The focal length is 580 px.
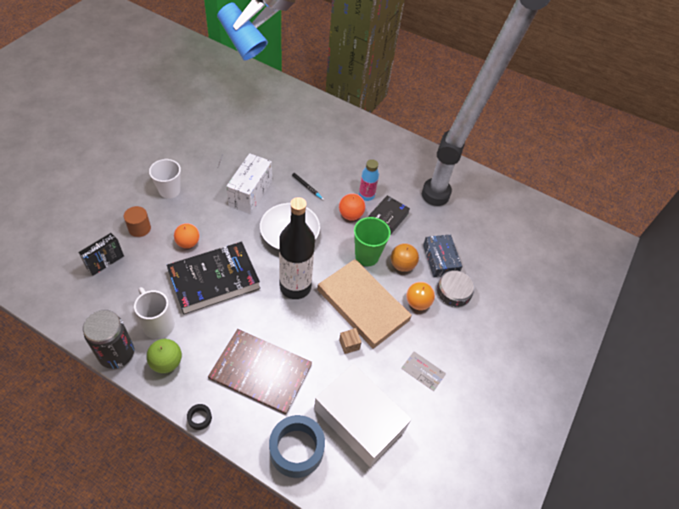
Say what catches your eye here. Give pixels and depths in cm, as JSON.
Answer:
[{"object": "can", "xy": [455, 288], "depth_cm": 136.1}, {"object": "card", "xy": [423, 371], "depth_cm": 127.1}, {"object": "cup", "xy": [165, 173], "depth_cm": 149.2}, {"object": "book", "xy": [213, 276], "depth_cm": 133.3}]

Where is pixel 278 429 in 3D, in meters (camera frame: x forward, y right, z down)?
(1.125, -0.117, 0.339)

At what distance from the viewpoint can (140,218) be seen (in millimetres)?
1380

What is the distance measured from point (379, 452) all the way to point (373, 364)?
216mm

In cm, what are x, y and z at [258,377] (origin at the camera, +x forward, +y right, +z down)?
(122.2, -17.0, 26.0)

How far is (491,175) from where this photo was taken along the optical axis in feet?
5.35

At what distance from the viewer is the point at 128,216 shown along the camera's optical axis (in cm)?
138.0

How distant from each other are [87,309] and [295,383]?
1.629 ft

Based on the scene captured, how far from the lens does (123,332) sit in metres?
1.15

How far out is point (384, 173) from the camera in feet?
5.26

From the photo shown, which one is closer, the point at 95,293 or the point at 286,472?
the point at 286,472

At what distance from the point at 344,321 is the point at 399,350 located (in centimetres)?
14.1

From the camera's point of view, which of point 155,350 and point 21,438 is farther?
point 21,438

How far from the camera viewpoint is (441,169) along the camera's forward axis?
4.781 ft

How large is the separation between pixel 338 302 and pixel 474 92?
55.1 cm

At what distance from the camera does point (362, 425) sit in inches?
44.34

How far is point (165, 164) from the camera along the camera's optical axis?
4.830 feet
